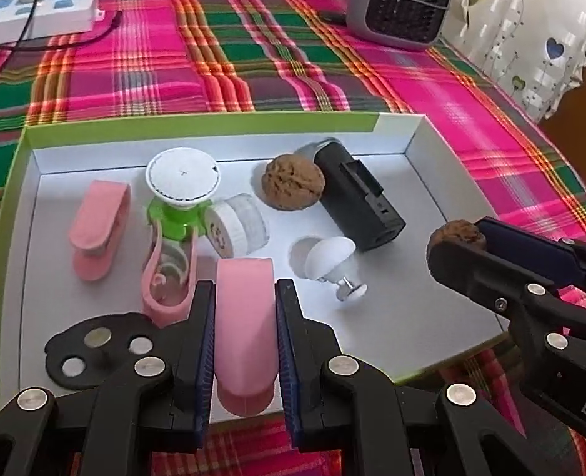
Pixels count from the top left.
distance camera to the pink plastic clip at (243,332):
11 centimetres
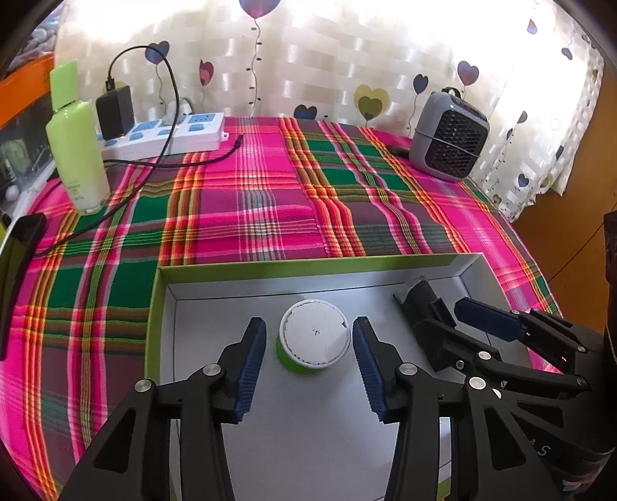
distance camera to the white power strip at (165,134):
22 centimetres
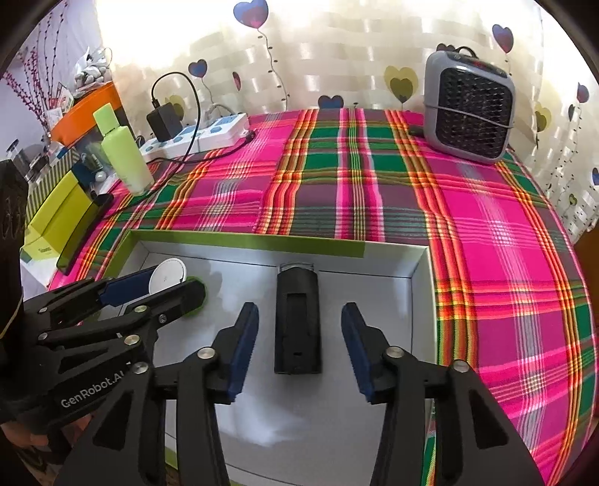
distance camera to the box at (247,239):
14 centimetres
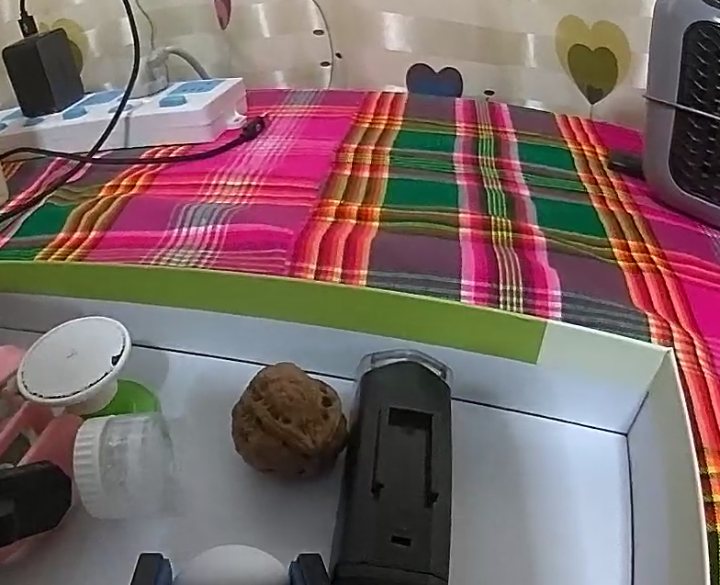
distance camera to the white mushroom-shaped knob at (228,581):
10 centimetres
